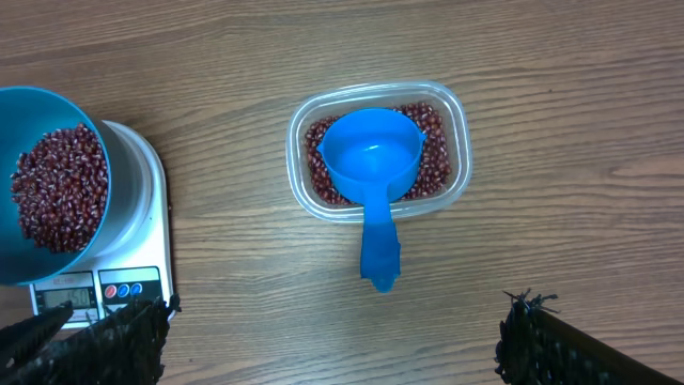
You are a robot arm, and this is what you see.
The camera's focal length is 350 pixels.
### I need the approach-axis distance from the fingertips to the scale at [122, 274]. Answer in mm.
approx. 223 mm

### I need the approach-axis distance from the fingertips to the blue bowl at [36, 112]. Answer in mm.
approx. 254 mm

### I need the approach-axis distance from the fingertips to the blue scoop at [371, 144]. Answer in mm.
approx. 249 mm

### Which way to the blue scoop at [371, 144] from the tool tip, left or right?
right

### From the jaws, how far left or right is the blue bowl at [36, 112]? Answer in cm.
28.9 cm to the left

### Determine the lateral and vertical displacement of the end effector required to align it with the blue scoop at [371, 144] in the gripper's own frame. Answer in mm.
29 mm to the right and 27 mm down

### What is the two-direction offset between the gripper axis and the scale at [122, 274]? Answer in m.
0.232 m to the left and 0.162 m down

